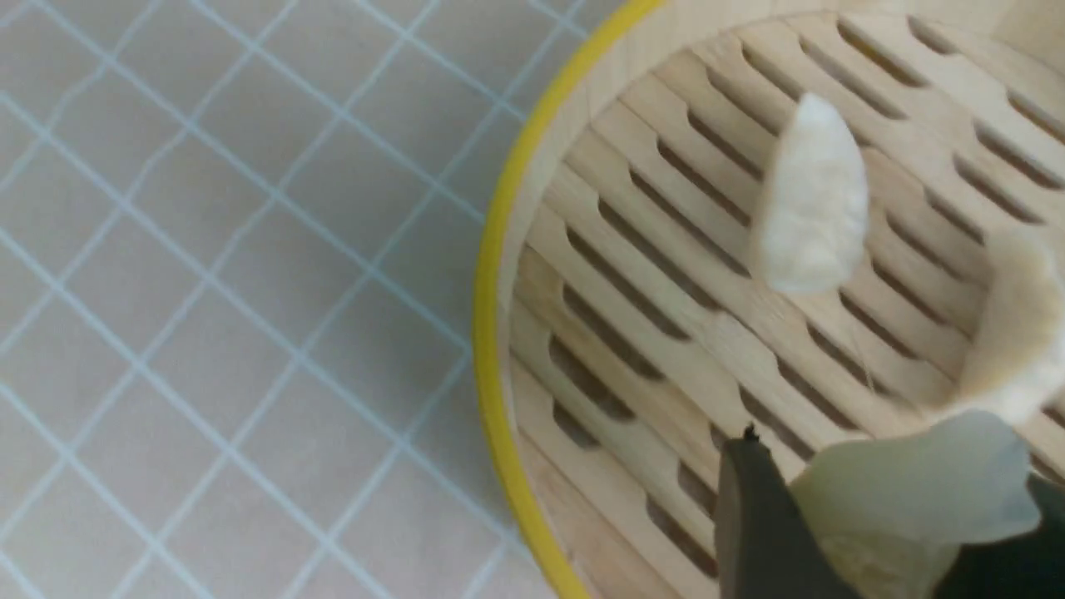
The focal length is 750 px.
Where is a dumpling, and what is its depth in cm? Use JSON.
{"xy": [811, 213], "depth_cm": 22.1}
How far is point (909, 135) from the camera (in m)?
0.241
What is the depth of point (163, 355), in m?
0.281
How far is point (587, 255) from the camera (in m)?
0.241
